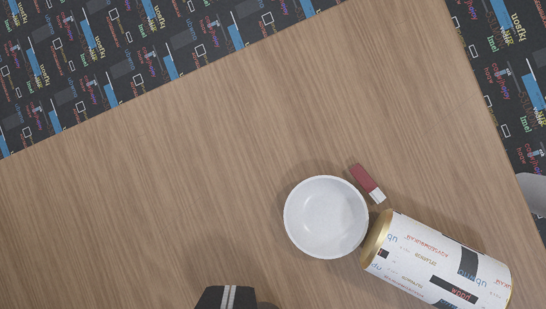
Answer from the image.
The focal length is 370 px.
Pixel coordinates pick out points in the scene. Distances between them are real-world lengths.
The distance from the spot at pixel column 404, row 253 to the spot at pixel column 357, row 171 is 3.8 inches.
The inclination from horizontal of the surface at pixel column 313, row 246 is 55 deg.
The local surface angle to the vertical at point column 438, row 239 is 30 deg.
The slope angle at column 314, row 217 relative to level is 0 deg.
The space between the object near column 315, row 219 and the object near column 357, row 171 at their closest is 0.4 inches.
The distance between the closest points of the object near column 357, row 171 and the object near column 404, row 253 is 0.4 inches.
